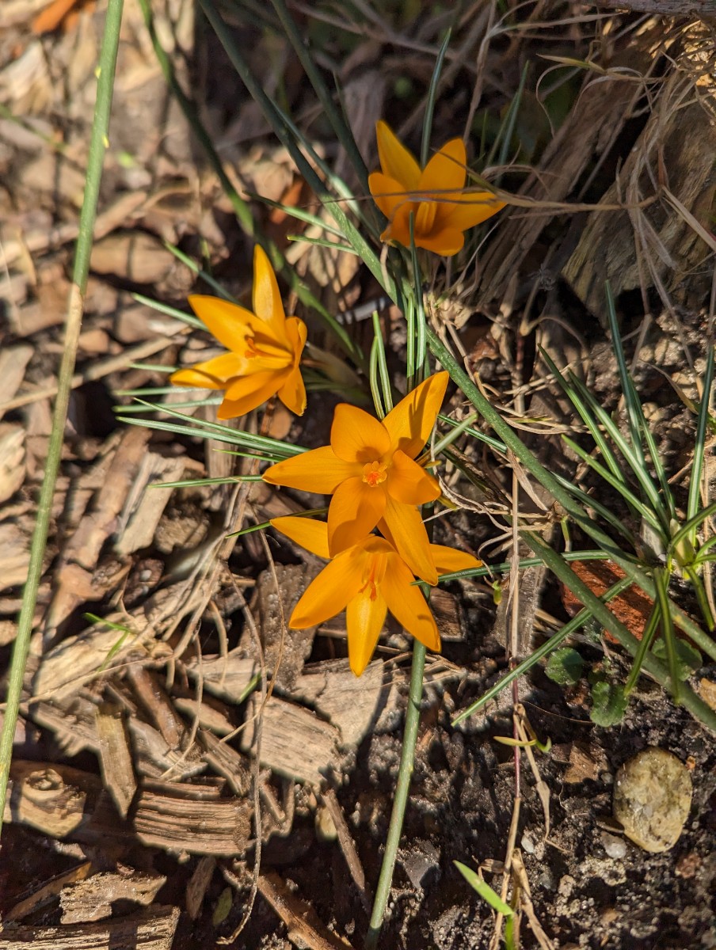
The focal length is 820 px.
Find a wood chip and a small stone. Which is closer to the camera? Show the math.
Wood chip: at (192, 820), depth ~ 30.6 cm
Small stone: at (653, 799), depth ~ 25.8 cm
Comparison: 25.8 < 30.6
Closer: small stone
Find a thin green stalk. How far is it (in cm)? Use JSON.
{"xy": [700, 445], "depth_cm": 24.2}
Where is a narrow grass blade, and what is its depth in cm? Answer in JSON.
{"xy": [541, 649], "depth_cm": 25.2}
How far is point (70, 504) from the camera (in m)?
0.33
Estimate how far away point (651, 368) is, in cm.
28.4
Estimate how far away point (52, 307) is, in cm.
32.8
